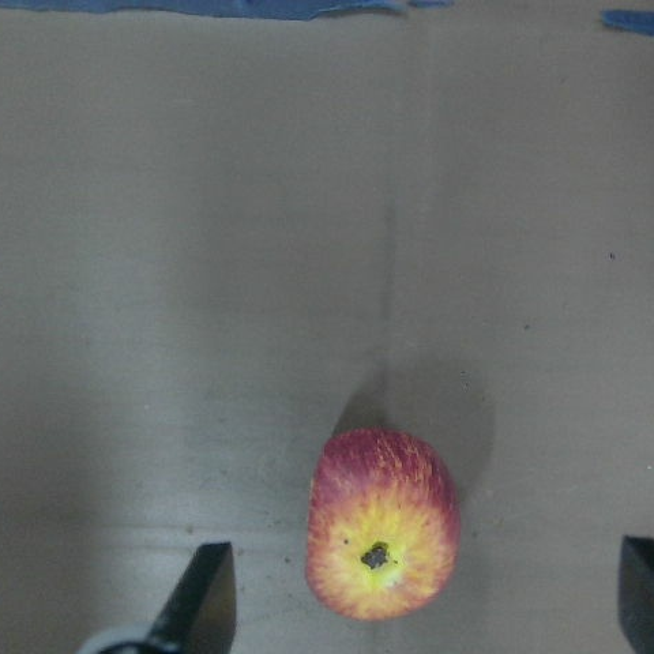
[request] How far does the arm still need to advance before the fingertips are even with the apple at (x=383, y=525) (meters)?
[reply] 0.07
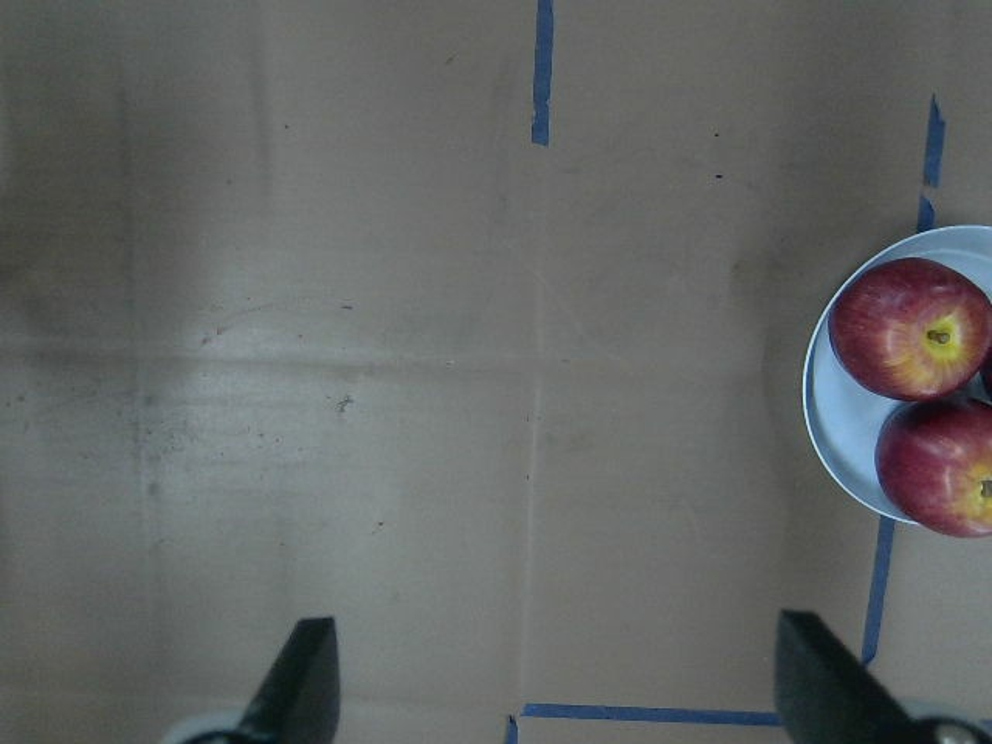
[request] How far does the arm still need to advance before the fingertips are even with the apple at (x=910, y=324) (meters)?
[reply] 0.22
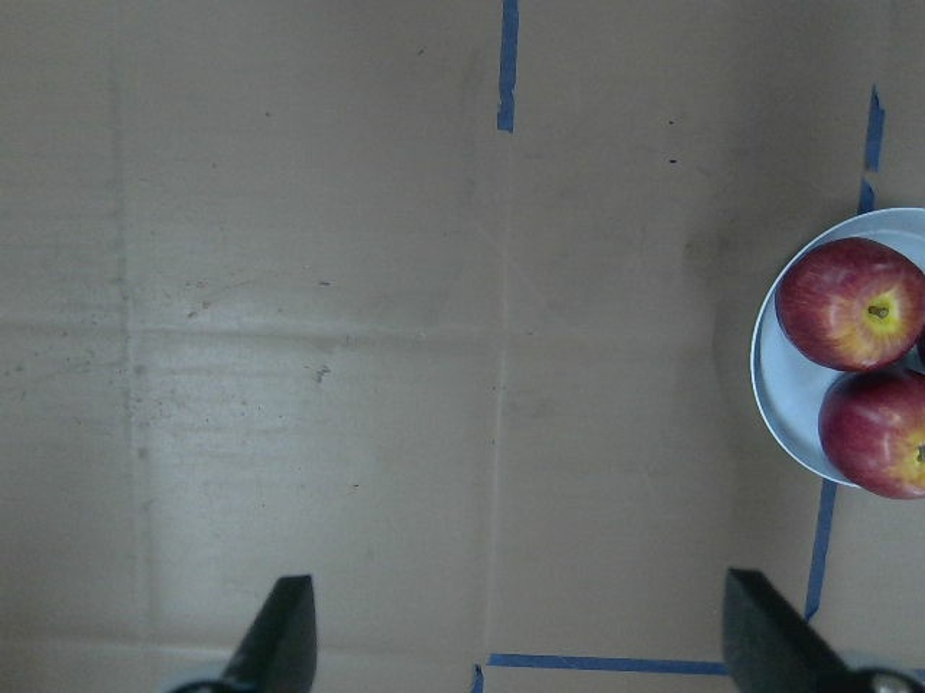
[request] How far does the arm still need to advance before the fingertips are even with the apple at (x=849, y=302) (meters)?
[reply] 0.22
